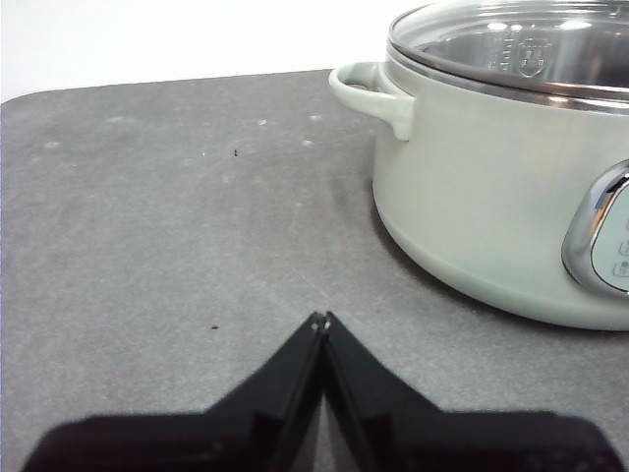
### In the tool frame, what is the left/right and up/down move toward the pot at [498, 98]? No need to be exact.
0.08 meters right, then 0.06 meters up.

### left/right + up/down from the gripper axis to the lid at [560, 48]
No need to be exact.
0.18 meters right, then 0.09 meters up.

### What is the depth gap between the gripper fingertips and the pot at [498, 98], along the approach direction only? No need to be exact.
0.09 meters.

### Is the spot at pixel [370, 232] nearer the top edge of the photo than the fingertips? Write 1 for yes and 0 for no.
1.

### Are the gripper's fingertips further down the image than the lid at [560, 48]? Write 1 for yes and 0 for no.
1.

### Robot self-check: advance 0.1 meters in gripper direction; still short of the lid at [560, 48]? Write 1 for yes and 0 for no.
1

